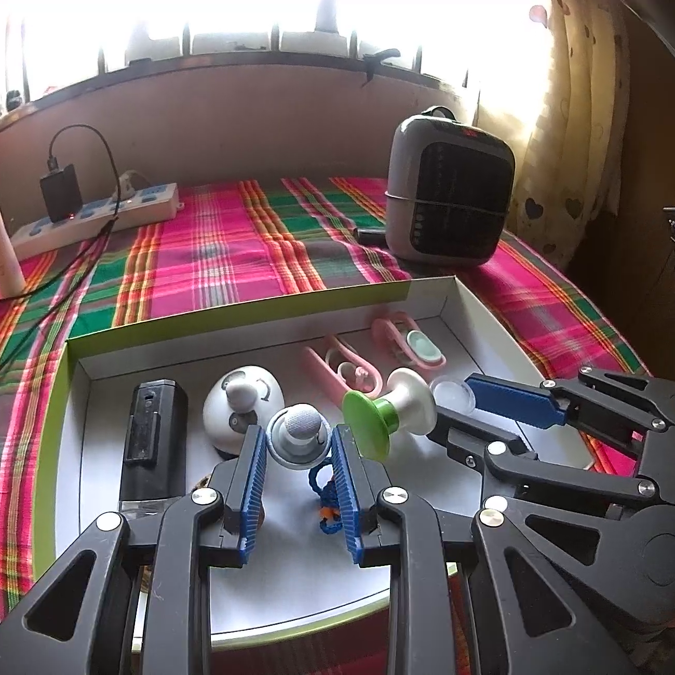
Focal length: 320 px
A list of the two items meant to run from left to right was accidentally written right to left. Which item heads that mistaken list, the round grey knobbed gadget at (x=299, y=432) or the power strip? the round grey knobbed gadget
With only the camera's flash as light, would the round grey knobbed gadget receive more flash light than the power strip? yes
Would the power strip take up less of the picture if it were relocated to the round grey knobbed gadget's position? no
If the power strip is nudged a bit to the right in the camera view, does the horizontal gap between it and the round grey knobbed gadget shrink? yes
